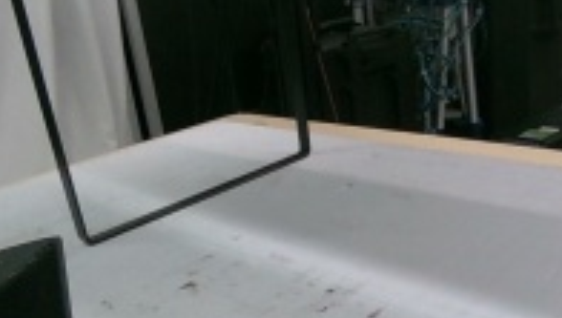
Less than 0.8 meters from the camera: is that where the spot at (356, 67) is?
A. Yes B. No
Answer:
B.
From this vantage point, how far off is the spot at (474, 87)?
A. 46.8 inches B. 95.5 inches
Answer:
B.
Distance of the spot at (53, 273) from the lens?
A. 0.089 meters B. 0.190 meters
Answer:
A.
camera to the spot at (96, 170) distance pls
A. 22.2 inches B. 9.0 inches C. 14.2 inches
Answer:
A.
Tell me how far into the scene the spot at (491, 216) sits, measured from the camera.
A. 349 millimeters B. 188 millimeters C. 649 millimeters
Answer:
A.
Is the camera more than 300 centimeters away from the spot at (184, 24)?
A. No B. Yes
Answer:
A.
